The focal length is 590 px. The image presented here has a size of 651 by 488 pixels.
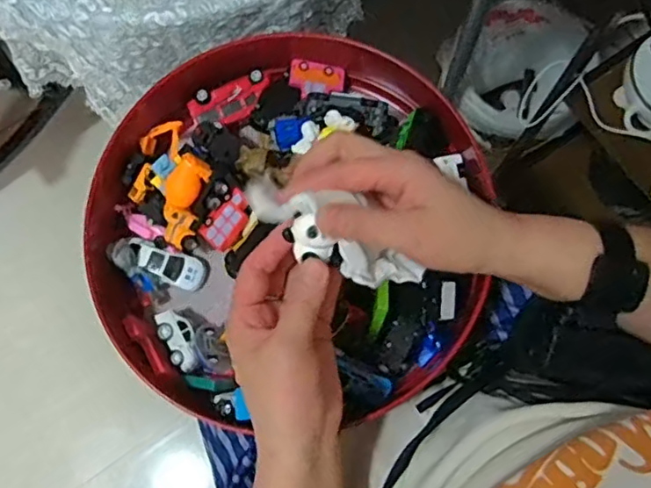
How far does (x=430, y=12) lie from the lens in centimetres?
102.3

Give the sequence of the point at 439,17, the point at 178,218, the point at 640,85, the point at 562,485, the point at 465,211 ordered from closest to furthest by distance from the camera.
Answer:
the point at 562,485 < the point at 465,211 < the point at 178,218 < the point at 640,85 < the point at 439,17

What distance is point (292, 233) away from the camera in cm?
36.6

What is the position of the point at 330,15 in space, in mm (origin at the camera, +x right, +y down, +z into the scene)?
(6, -253, 653)

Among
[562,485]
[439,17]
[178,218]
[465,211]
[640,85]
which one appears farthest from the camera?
[439,17]

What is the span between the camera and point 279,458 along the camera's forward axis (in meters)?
0.357

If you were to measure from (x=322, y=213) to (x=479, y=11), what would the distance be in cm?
55.3

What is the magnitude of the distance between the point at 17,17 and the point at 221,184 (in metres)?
0.300

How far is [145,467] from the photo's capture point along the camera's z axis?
3.635ft

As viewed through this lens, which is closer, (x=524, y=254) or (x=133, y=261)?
(x=524, y=254)

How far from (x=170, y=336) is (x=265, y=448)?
156mm

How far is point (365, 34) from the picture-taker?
3.493 feet

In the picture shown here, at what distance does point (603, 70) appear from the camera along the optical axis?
30.22 inches

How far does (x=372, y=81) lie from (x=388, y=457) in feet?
1.062

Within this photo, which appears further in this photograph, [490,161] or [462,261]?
[490,161]

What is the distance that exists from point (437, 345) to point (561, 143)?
28.21 inches

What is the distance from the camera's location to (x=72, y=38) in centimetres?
58.2

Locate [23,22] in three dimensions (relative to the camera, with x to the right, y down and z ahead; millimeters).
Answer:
(-299, -220, 585)

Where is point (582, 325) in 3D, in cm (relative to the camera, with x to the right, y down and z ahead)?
(16.8, 5.3, 38.5)

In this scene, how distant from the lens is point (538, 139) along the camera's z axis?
103.4 centimetres

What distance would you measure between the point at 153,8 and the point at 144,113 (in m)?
0.114

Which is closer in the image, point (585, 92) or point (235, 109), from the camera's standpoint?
point (235, 109)

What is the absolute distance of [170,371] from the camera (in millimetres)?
467
